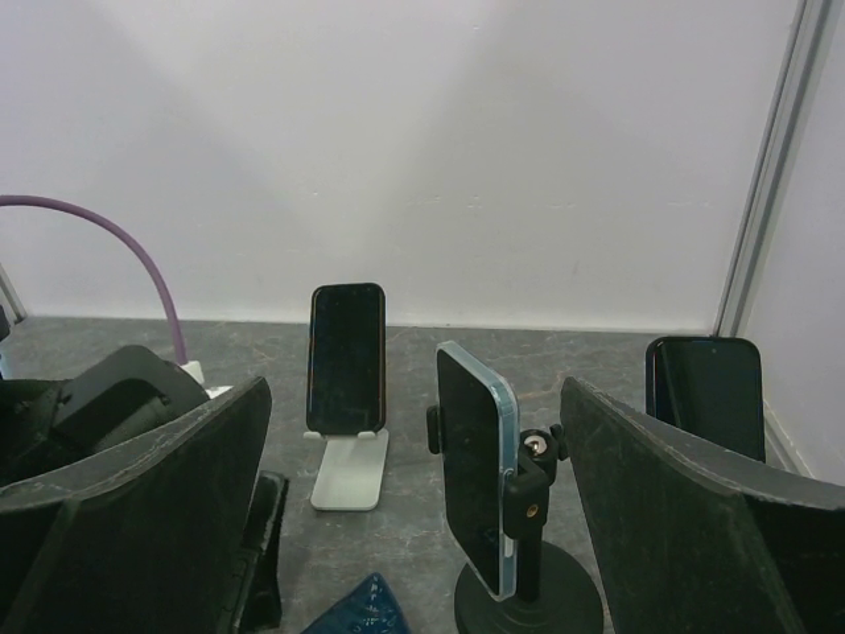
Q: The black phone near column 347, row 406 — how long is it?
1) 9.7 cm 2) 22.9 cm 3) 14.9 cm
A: 3
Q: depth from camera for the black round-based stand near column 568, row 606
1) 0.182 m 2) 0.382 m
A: 2
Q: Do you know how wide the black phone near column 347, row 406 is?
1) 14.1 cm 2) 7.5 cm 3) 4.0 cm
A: 2
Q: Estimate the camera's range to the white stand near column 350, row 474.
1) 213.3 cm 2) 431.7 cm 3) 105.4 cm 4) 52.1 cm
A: 4
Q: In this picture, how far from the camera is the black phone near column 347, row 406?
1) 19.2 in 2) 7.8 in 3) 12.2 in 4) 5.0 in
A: 1
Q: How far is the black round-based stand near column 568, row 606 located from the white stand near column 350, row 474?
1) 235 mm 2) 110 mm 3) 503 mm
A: 1
